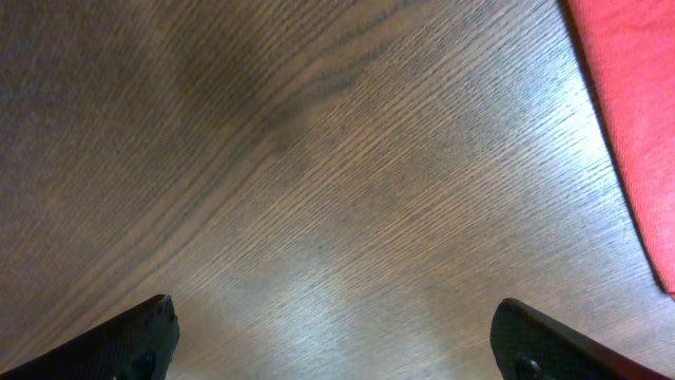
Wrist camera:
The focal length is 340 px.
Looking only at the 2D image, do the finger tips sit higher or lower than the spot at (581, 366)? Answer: The finger tips are higher in the 2D image.
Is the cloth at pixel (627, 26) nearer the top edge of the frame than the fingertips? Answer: Yes.
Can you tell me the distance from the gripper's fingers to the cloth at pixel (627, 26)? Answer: I estimate 5.7 in.
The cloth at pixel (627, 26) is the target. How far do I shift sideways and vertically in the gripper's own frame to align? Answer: The gripper should go 4.2 in right and 2.9 in up.
